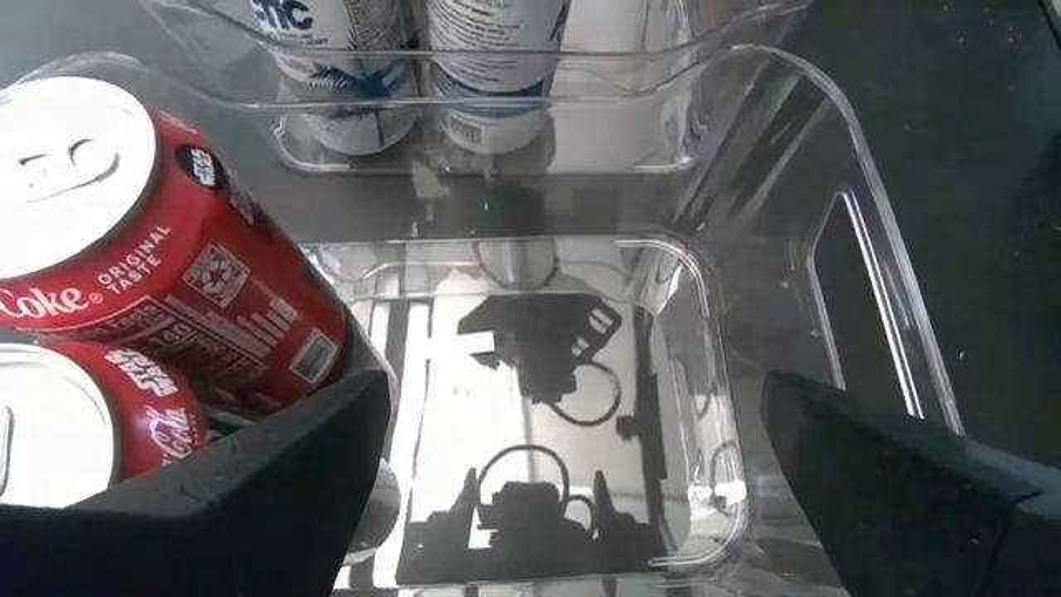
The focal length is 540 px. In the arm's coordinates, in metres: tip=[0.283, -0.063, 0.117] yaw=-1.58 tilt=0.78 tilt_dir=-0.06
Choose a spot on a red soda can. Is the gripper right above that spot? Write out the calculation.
Red soda can: at (101, 415)
Spot straight below the gripper: (547, 474)
Error right in the image ~ -0.093 m
Error up in the image ~ -0.006 m (measured parallel to the ground, though from here the point appears above the landing spot)
Image right, in the arm's axes = (cos(yaw), sin(yaw)) = (cos(-1.58), sin(-1.58)) = (-0.009, -1.000)
Image up, in the arm's axes = (-sin(yaw), cos(yaw)) = (1.000, -0.009)
Move = error right * image right + error up * image up = -0.093 * (-0.009, -1.000) + (-0.006) * (1.000, -0.009) = (-0.005, 0.093) m
Goal = tip + move = (0.283, -0.063) + (-0.005, 0.093) = (0.278, 0.030) m
Distance to move = sqrt((-0.005)**2 + 0.093**2) = 0.093 m
Lined up (within 0.02 m)? 0.093 >= 0.02, so no
